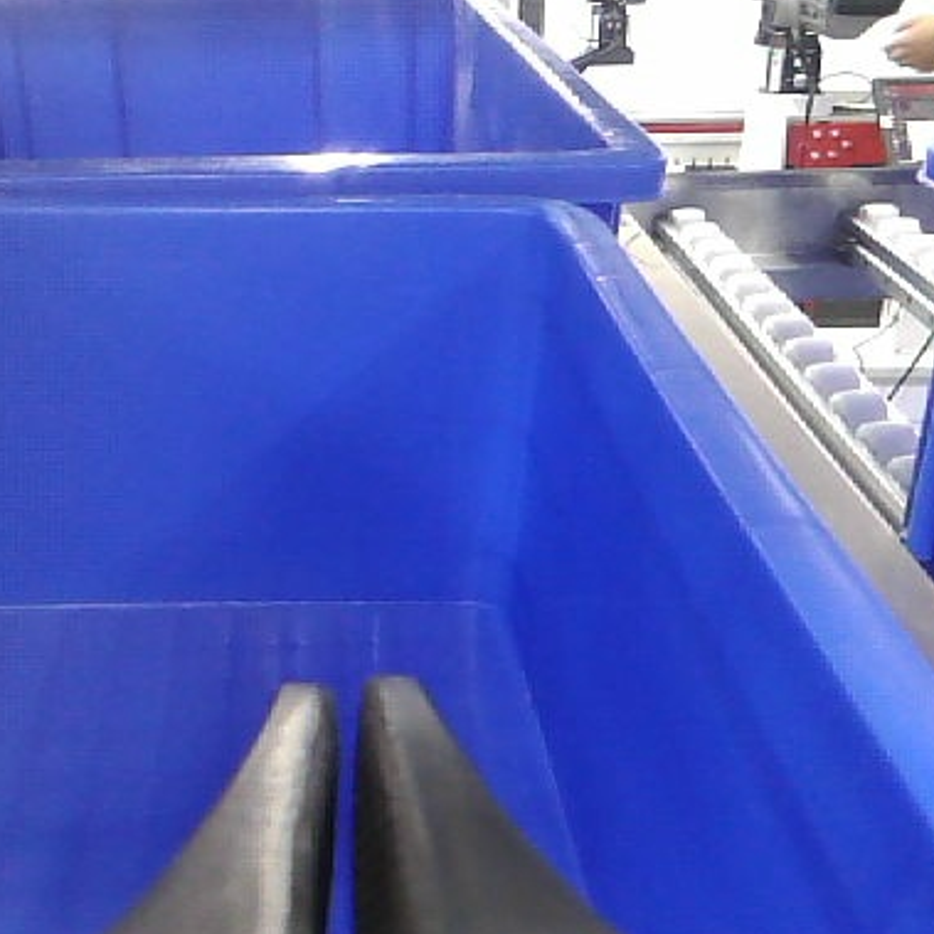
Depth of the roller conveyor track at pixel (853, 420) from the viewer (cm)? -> 63
